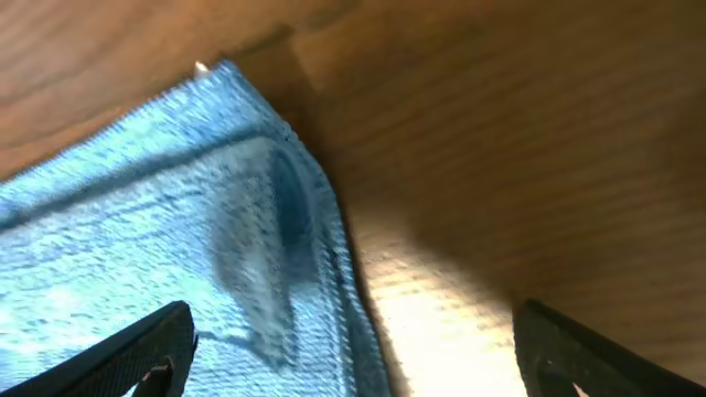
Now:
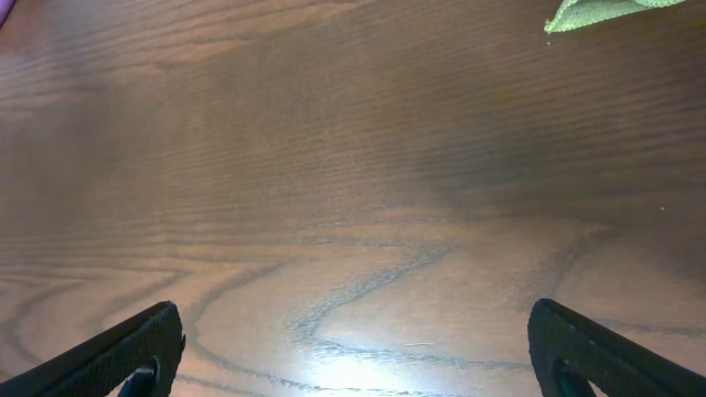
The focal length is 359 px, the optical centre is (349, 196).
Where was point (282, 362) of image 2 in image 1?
out of view
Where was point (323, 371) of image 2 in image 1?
out of view
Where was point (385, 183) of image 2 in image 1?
out of view
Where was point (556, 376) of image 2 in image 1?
on the gripper
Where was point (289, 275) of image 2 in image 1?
out of view
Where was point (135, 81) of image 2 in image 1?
out of view
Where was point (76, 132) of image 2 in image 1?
out of view
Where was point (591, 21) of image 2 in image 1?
out of view
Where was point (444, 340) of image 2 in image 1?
out of view
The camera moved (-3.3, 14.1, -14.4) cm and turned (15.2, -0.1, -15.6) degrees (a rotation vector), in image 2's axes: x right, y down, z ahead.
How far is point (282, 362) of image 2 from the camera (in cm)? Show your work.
Same point in image 1: out of view, so can't triangulate
Depth ≈ 23.1 cm
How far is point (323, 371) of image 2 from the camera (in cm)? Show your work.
Same point in image 1: out of view, so can't triangulate
Depth ≈ 22.1 cm
